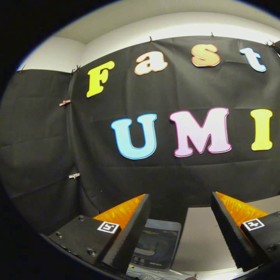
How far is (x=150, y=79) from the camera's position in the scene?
806 mm

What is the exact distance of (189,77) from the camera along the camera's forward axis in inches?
27.64

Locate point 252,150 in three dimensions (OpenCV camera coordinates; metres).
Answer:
(0.679, 0.066, 0.552)

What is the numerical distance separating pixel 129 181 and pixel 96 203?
1.759ft

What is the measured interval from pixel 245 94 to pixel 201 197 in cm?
86.2

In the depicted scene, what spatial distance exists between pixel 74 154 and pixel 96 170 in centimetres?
26.6

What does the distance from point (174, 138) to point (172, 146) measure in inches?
2.41

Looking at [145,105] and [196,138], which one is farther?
[145,105]

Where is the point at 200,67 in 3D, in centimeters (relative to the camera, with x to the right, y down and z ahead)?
(35.8, -58.1, 67.1)

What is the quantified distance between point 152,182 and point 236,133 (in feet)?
2.19

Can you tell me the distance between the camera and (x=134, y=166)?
881 mm

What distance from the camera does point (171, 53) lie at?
2.433 ft

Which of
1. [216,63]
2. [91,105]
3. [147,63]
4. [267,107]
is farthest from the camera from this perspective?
[91,105]

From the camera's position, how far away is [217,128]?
0.65 m

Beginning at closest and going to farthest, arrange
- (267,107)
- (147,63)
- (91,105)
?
(267,107) → (147,63) → (91,105)

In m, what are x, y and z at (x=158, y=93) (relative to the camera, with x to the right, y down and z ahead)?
(0.106, -0.347, 0.785)

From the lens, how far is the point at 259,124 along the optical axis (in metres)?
0.53

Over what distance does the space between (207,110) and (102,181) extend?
1.01m

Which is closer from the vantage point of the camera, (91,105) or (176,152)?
(176,152)

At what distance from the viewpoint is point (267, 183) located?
0.49m

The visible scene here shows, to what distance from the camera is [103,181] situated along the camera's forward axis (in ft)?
3.30

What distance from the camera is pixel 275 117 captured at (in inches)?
18.18

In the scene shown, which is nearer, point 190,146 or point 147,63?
point 190,146
